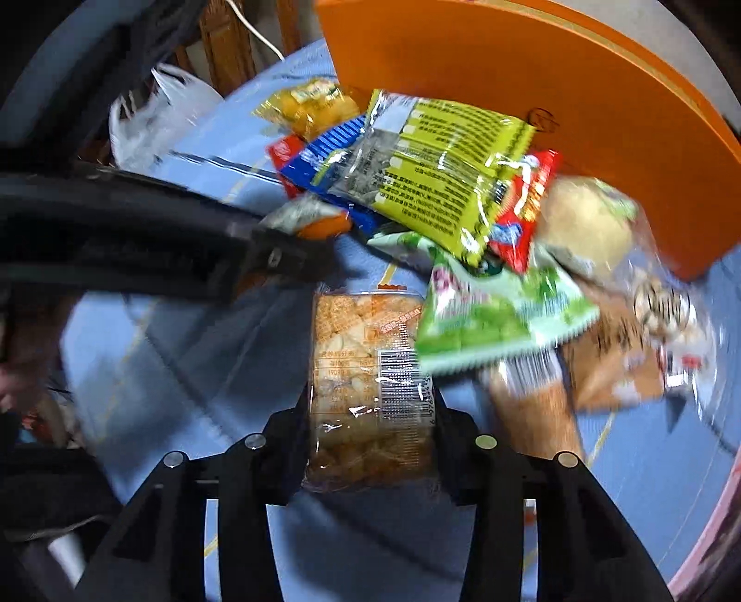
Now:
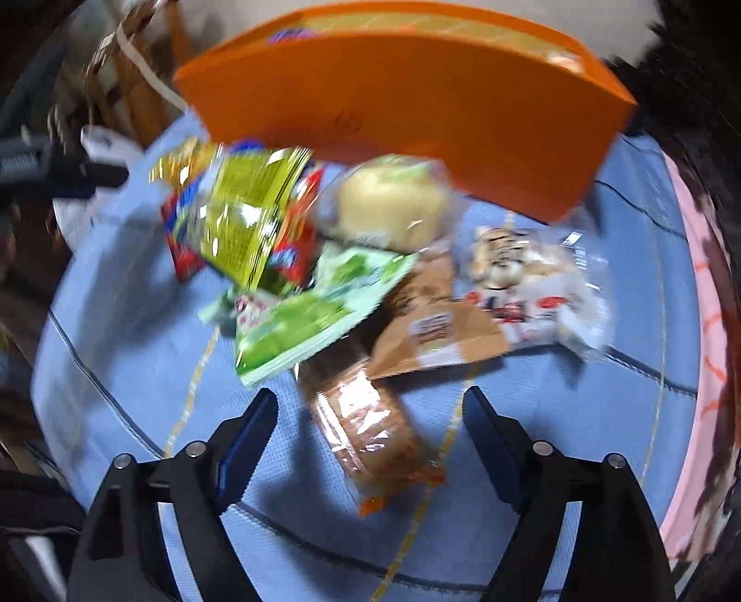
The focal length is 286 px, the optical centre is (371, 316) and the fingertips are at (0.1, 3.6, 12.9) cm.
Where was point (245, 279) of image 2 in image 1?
[457, 249]
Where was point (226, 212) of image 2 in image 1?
[432, 160]
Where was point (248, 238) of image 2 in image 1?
[466, 197]
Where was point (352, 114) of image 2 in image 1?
[551, 115]
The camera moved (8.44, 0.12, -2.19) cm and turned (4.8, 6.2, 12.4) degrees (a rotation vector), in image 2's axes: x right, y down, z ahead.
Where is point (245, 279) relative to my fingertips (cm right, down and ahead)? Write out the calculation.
Same point in image 1: (457, 249)
Lens distortion: small
With the camera's turn undone = (457, 249) rotated by (-4.8, -6.2, -12.4) degrees = (410, 262)
Disparity in x = 410 − 245 = 165 px
Pixels from centre = 410 − 371 = 39 px
Depth = (focal length × move right − pixels from centre × move ahead) / disparity = (286 × 8.44 − 39 × (-2.19)) / 165 = (2413.84 − (-85.41)) / 165 = 2499.25 / 165 = 15.1 cm
Right of the camera ≈ -7.3 cm
Down from the camera ≈ -2.1 cm
Offset = (right, down, depth) − fingertips = (-7.3, -2.1, 15.1) − (0.1, 3.6, 12.9) = (-7.4, -5.7, 2.2) cm
Is that point where the fingertips would close? no
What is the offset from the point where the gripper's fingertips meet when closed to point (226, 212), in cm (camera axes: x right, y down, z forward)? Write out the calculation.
Same point in image 1: (432, 160)
Lens distortion: too large to triangulate
Depth by eye ≈ 14.6 cm
Right of the camera ≈ -8.6 cm
Down from the camera ≈ -6.2 cm
Offset = (right, down, depth) − fingertips = (-8.6, -6.2, 14.6) − (0.1, 3.6, 12.9) = (-8.7, -9.8, 1.7) cm
Is that point where the fingertips would close? no
